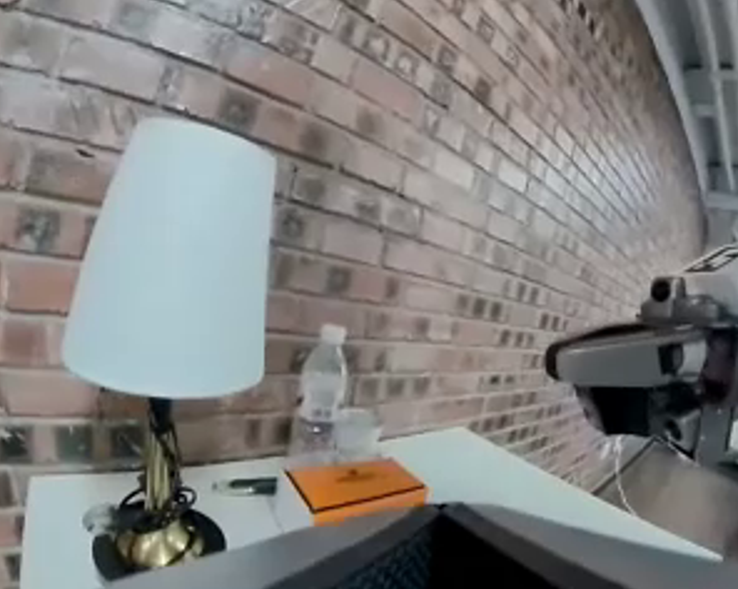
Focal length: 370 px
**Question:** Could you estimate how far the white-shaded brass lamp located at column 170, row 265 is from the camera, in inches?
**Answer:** Looks like 9.4 inches.

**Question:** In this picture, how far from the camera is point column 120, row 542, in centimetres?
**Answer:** Depth: 28.8 centimetres.

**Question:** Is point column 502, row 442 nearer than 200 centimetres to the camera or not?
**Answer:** Yes

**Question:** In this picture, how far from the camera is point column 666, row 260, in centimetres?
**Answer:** Approximately 198.4 centimetres.

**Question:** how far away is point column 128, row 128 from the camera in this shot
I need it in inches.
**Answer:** It's about 15.5 inches away.

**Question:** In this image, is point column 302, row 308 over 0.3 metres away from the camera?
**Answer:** Yes

